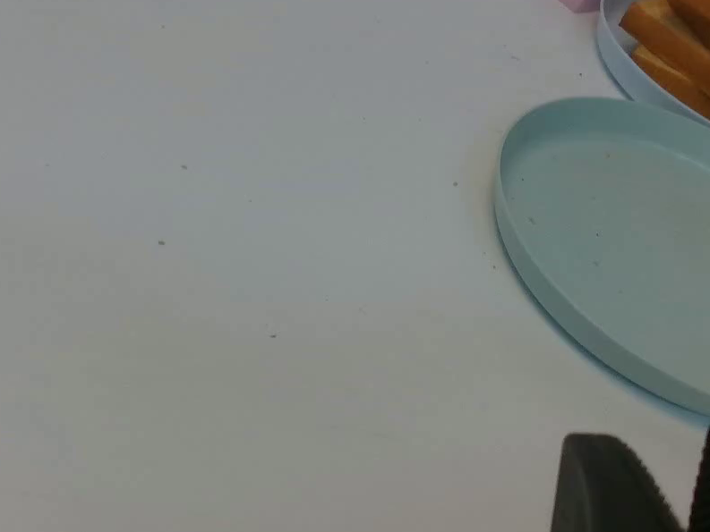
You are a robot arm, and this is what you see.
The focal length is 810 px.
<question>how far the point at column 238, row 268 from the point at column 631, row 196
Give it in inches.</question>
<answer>My estimate is 8 in.</answer>
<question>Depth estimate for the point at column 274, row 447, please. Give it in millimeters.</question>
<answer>Approximately 239 mm.</answer>
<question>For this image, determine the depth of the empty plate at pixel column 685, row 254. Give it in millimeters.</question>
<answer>Around 365 mm.</answer>
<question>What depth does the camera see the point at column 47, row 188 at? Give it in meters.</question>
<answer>About 0.28 m.</answer>
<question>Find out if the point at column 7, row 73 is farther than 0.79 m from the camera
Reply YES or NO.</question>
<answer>NO</answer>
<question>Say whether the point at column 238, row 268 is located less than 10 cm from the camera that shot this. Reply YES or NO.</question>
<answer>NO</answer>
